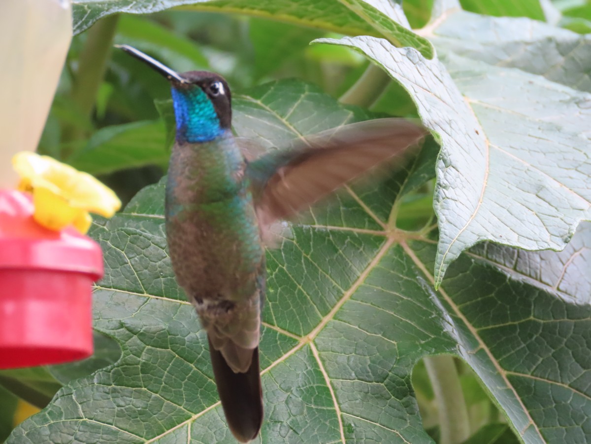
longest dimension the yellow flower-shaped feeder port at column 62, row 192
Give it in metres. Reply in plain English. The maximum extent of the yellow flower-shaped feeder port at column 62, row 192 is roughly 0.028 meters.
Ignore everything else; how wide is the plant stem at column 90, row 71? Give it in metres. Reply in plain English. The span of the plant stem at column 90, row 71 from edge to edge is 0.013 meters.
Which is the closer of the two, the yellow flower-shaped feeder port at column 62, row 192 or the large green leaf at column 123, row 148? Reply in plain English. In this photo, of the yellow flower-shaped feeder port at column 62, row 192 and the large green leaf at column 123, row 148, the one closer to the camera is the yellow flower-shaped feeder port.
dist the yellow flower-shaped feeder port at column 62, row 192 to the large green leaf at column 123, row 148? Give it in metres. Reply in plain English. The large green leaf at column 123, row 148 lies at a distance from the yellow flower-shaped feeder port at column 62, row 192 of about 0.259 meters.
